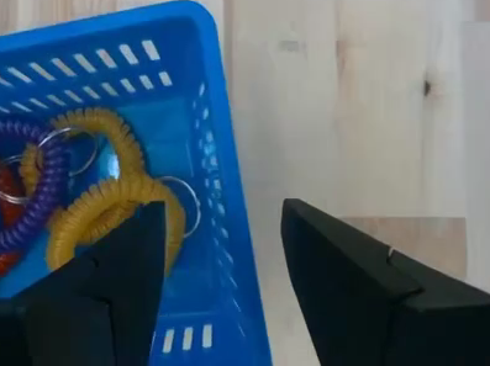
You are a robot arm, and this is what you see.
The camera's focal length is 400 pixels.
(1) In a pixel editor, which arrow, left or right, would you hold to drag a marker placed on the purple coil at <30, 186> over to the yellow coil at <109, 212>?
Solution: Right
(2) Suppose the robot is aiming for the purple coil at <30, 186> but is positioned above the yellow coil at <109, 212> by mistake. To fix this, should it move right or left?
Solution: Left
